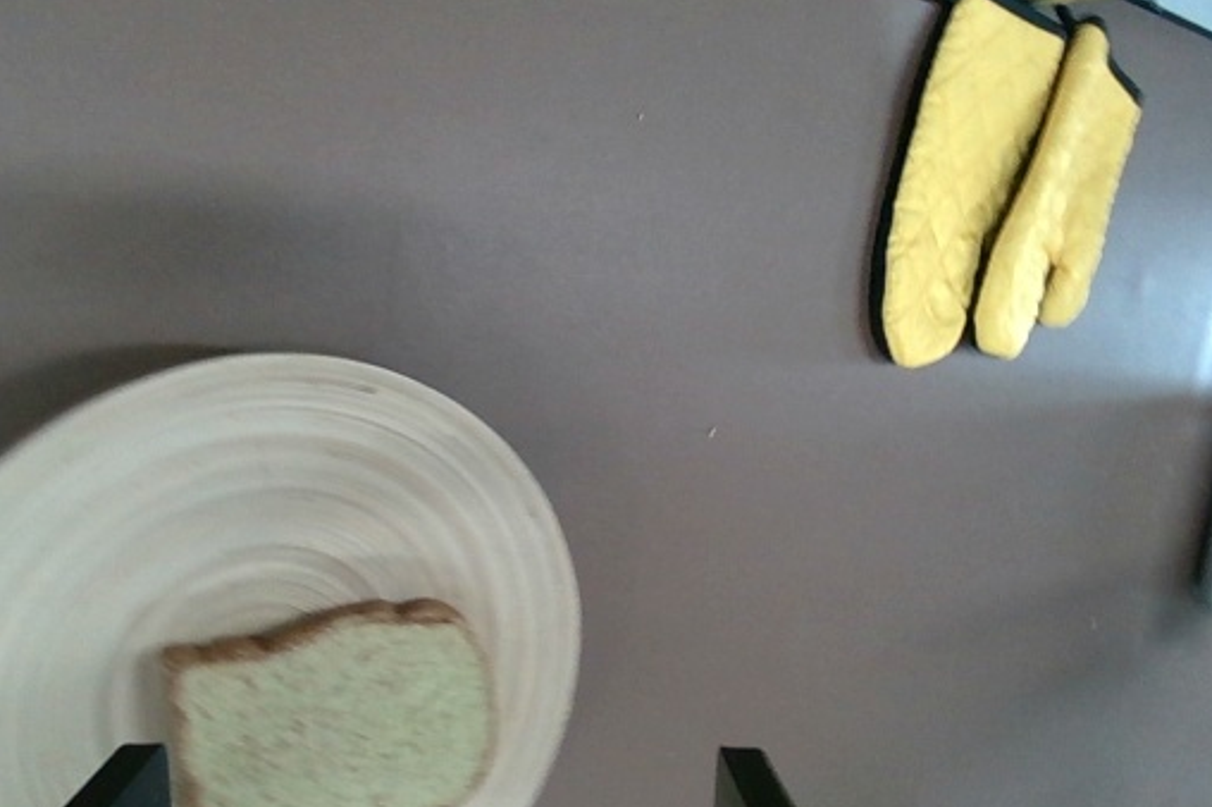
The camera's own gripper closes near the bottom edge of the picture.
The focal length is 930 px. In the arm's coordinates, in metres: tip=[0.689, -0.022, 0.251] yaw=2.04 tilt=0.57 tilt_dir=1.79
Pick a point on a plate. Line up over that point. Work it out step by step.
Plate: pixel (225, 495)
Spot straight below the gripper: (164, 509)
Error right in the picture ≈ 0.024 m
Error up in the picture ≈ 0.001 m
Picture right, in the arm's axes = (cos(yaw), sin(yaw)) = (cos(2.04), sin(2.04)) = (-0.452, 0.892)
Picture up, in the arm's axes = (-sin(yaw), cos(yaw)) = (-0.892, -0.452)
Move = error right * picture right + error up * picture up = 0.024 * (-0.452, 0.892) + 0.001 * (-0.892, -0.452) = (-0.012, 0.021) m
Target = tip + move = (0.689, -0.022) + (-0.012, 0.021) = (0.677, -0.001) m
Length of the move = sqrt((-0.012)^2 + 0.021^2) = 0.024 m
Lined up already (within 0.02 m)? 0.024 >= 0.02, so no
